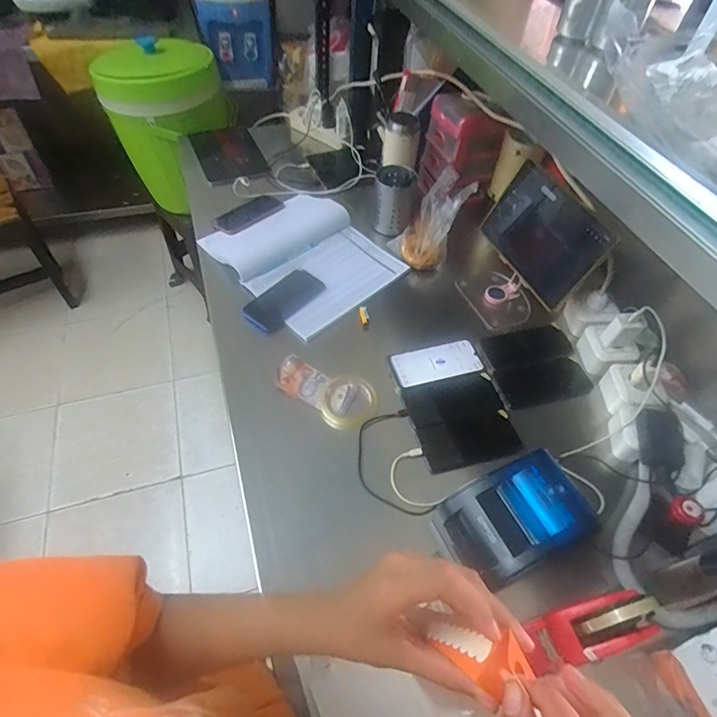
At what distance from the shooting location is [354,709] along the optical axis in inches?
19.62

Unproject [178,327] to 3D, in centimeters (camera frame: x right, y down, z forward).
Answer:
(-68.5, -11.6, 171.7)

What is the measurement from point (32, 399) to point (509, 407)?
1.51 meters

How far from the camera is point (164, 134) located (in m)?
1.24

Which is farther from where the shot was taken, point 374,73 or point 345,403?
point 374,73

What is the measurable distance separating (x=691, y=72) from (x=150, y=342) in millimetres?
1651

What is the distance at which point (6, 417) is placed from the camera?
1.46 m

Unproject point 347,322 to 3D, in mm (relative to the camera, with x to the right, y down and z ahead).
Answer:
(-21, -72, 912)

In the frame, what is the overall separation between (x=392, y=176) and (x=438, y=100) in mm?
219

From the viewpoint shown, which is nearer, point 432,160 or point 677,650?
point 677,650

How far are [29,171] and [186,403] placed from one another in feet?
3.40

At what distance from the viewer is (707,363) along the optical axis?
2.546ft

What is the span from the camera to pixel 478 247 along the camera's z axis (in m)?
1.18

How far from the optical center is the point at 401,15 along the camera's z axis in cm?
100.3

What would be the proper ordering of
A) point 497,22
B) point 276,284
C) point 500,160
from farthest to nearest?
point 497,22 > point 500,160 > point 276,284

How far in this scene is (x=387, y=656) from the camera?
0.28 metres

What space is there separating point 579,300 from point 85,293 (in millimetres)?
1702

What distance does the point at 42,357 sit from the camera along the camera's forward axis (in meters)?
1.55

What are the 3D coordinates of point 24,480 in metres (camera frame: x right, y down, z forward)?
(-1.019, 0.373, 1.379)

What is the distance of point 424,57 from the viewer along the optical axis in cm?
103.4

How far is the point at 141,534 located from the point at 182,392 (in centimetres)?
46.8

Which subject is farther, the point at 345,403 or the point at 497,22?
the point at 497,22

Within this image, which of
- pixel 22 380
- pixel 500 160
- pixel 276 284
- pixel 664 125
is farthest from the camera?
pixel 22 380
